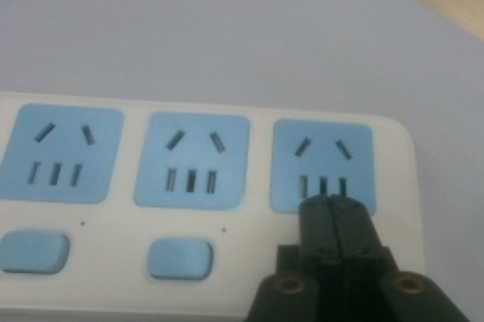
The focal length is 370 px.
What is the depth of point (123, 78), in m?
0.16
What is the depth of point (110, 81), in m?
0.16
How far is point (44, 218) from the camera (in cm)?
10.9
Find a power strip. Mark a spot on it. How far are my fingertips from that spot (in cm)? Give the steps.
Where the fingertips would meet: at (325, 223), depth ≈ 11.2 cm
Power strip: at (118, 201), depth ≈ 11.2 cm
Forward = object depth - fingertip depth = 11.2 - 11.2 = 0.0 cm
Right of the fingertips ≈ -6.3 cm
Down from the fingertips ≈ -0.7 cm
Total distance = √(forward² + right² + down²) = √(0.0² + (-6.3)² + (-0.7)²) = 6.3 cm
